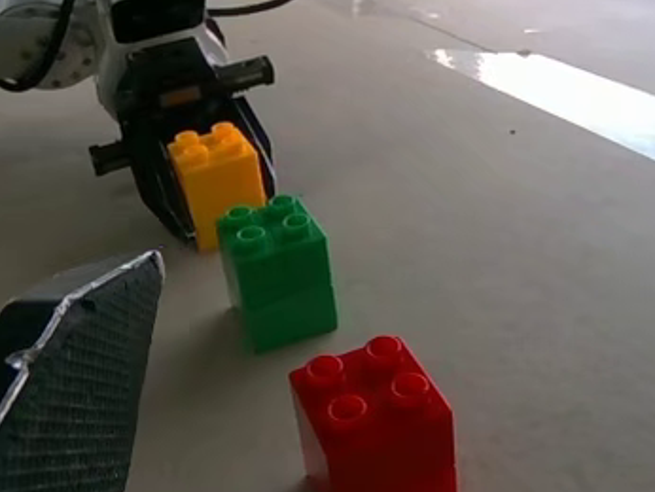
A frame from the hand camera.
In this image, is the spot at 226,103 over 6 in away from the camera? yes
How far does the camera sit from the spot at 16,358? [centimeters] 7.1 cm
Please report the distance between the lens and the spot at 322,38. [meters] 0.545 m
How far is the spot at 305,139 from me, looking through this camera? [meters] 0.401 m
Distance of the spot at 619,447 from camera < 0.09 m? no
